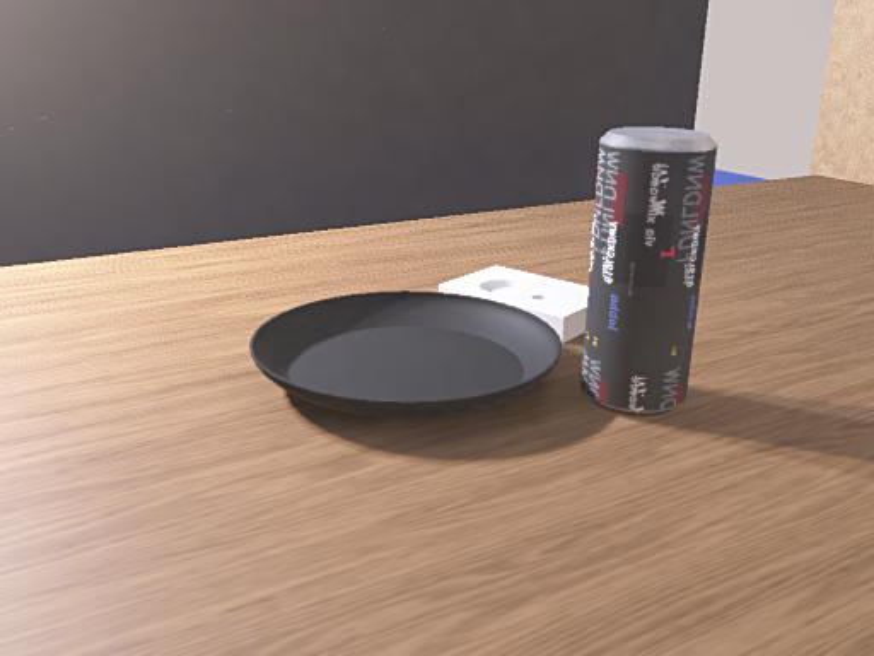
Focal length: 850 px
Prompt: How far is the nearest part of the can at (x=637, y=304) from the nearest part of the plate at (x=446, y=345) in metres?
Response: 0.01

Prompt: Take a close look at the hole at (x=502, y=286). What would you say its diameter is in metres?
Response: 0.03

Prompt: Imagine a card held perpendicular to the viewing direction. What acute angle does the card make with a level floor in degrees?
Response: 70

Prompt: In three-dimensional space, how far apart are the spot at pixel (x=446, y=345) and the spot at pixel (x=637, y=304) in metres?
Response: 0.13

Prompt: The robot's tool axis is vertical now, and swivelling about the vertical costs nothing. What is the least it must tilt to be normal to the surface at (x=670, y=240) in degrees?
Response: 90

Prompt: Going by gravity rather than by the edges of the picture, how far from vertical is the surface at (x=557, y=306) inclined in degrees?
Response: 88

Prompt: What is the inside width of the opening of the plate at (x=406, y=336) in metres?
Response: 0.16

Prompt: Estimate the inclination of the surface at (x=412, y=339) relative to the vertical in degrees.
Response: 90

